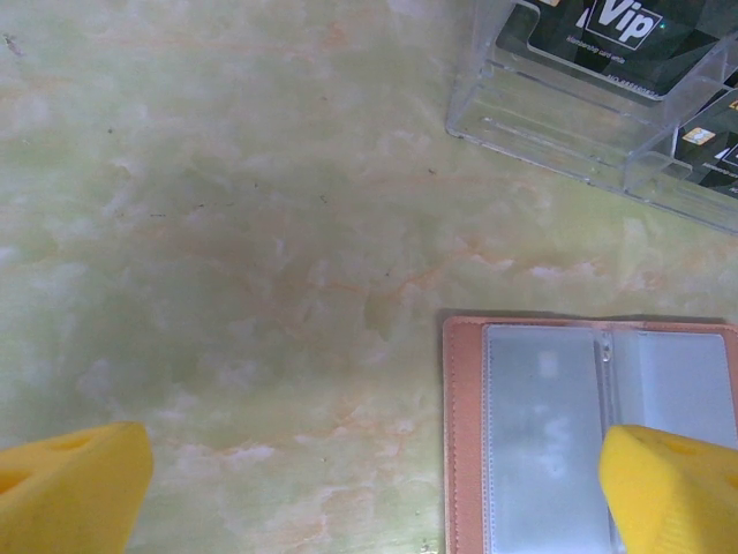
1. The spot at x=377, y=362 is how far from the camera? Answer in cm. Digits only.
19.0
2. Please report the distance between the lens and the spot at x=261, y=339. Answer in cm. Digits only.
18.2
3. Measure the straight-line distance from the spot at x=678, y=264 to the spot at x=189, y=514. Answer in cm. Digits only.
25.5
4. what depth is the spot at x=678, y=264 at
Answer in cm. Digits only.
23.3
5. the depth at the spot at x=189, y=514? Answer in cm. Digits only.
16.5
6. Tell me the distance from the viewpoint to the spot at x=499, y=412. Answer in cm. Digits only.
19.0
7. What depth would a depth sensor at the camera report for the spot at x=624, y=406? Answer in cm. Digits only.
20.3
8. the depth at the spot at x=686, y=129? Answer in cm. Digits only.
21.2
